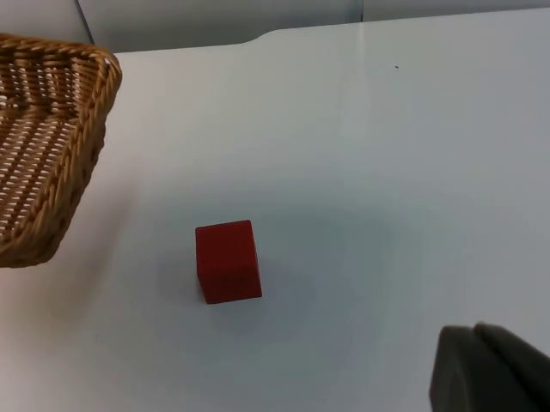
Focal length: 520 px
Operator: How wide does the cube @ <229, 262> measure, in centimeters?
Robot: 4.9
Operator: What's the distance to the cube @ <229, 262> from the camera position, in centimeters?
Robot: 42.3
